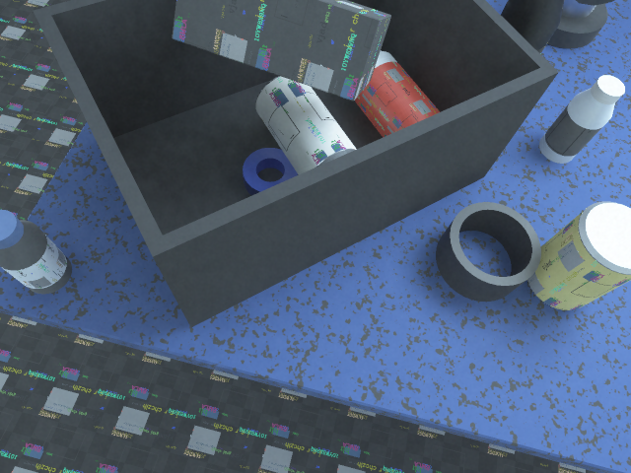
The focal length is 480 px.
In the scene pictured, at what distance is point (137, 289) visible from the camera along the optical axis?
48.3 cm

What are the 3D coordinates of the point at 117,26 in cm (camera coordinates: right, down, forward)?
(-18.4, -19.6, 44.7)

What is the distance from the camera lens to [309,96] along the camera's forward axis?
0.510 metres

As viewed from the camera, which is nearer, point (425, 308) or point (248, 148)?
point (425, 308)

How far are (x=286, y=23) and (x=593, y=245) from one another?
32.2 centimetres

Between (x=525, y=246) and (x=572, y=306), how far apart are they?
0.078m

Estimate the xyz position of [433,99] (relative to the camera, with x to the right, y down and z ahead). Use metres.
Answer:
(0.143, -0.167, 0.581)

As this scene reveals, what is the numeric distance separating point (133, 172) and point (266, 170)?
0.486 feet

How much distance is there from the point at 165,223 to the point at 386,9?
1.210ft

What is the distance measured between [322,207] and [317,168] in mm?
47

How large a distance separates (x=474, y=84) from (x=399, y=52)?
0.130m

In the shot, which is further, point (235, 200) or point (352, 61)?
point (235, 200)

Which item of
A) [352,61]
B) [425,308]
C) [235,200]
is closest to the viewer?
[352,61]

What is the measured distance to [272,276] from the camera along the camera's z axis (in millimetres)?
472

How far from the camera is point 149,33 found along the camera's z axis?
1.542 feet

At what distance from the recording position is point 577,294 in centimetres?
46.7

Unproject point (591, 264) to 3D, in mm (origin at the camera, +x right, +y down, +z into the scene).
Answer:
(246, 25, 426)

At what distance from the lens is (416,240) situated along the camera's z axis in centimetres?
53.3

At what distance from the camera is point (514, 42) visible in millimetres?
442

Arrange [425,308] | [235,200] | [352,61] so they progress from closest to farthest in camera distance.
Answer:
[352,61] → [425,308] → [235,200]

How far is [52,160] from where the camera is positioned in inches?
52.22

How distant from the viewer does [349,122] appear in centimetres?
59.7
